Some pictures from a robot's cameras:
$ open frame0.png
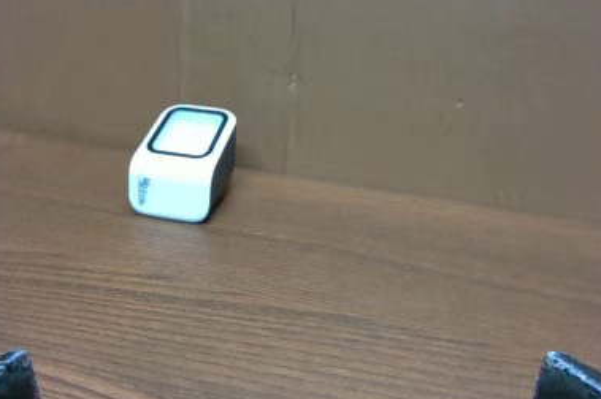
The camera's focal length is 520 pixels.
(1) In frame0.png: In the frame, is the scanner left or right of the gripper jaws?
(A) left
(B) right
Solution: (A) left
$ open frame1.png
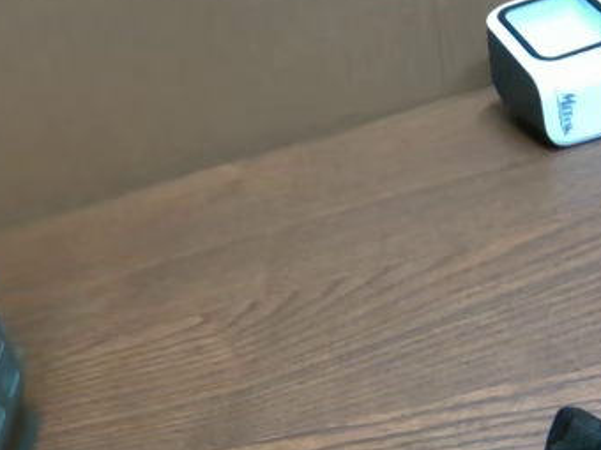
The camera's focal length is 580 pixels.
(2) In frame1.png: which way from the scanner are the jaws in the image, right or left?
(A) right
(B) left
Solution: (B) left
